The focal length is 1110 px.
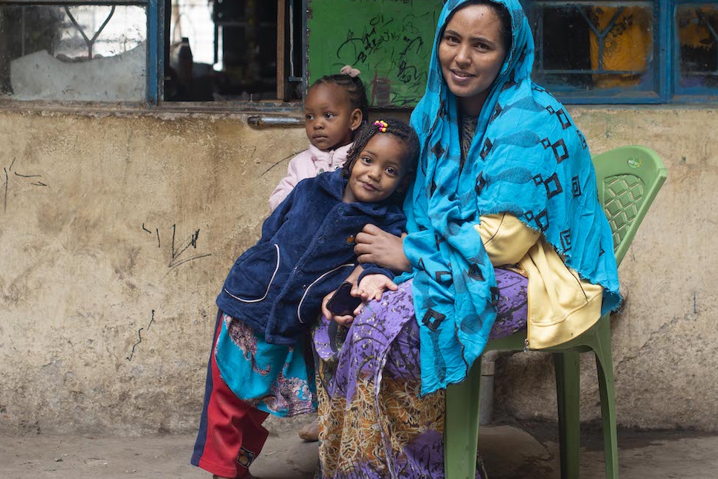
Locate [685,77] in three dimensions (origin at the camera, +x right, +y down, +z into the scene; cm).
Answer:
(126, -62, 425)

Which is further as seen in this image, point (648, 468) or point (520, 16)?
point (648, 468)

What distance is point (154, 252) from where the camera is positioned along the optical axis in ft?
13.8

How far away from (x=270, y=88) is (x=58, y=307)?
2225mm

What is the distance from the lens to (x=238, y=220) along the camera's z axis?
164 inches

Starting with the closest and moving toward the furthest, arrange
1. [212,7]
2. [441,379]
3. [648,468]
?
[441,379] < [648,468] < [212,7]

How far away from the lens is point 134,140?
417 centimetres

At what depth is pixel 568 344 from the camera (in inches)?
122

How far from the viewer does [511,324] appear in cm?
303

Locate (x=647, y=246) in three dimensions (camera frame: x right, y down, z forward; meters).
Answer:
(1.08, 0.03, 4.15)

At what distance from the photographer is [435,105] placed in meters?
3.22

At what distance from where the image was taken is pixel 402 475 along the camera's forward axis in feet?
10.1

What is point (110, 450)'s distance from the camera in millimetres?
4099

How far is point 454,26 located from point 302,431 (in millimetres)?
1712

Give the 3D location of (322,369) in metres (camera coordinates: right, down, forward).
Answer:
(-0.10, 0.37, 3.22)

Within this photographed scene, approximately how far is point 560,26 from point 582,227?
4.58ft

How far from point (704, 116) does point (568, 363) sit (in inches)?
47.6

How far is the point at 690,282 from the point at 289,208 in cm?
167

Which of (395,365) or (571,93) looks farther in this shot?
(571,93)

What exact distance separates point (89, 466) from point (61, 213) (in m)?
0.94

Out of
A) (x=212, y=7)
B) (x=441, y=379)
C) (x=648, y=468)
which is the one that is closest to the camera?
(x=441, y=379)

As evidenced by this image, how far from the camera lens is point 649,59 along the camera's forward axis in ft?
13.9

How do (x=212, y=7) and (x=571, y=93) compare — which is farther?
(x=212, y=7)
